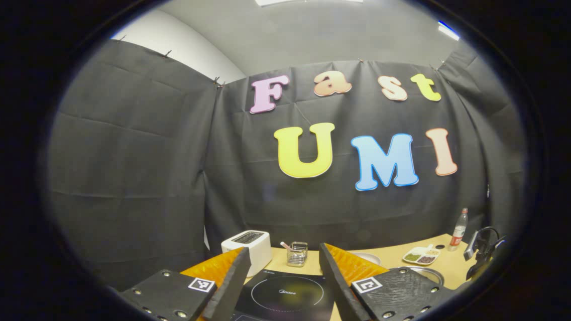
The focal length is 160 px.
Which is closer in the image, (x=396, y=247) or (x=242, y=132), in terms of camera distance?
(x=396, y=247)

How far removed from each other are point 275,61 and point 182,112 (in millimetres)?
2032

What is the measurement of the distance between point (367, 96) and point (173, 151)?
4.245 feet

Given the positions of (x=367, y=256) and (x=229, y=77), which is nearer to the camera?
(x=367, y=256)

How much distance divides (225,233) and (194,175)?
18.91 inches

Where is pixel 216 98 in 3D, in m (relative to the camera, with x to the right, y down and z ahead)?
(-0.620, -0.637, 1.254)

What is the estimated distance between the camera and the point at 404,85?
80.7 cm

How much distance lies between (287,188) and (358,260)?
78.9 centimetres

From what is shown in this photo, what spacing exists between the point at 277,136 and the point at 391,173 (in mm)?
705

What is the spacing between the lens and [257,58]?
2139mm

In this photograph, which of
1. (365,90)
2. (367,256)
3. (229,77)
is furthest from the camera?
(229,77)

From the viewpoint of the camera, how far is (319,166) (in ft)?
2.82

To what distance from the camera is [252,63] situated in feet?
7.38

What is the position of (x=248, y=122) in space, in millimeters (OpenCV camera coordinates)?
(-253, -298, 1068)

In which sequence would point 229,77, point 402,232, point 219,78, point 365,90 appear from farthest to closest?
point 229,77
point 219,78
point 365,90
point 402,232

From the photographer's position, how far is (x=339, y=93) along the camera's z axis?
94.3 centimetres

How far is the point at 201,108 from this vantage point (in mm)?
1113

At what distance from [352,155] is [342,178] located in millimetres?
151

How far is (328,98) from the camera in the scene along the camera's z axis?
954 millimetres

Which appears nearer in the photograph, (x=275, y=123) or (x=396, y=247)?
(x=396, y=247)

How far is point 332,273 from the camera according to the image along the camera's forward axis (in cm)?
8.8

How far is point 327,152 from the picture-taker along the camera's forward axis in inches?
33.89

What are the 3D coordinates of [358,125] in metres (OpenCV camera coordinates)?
(0.426, -0.237, 0.850)
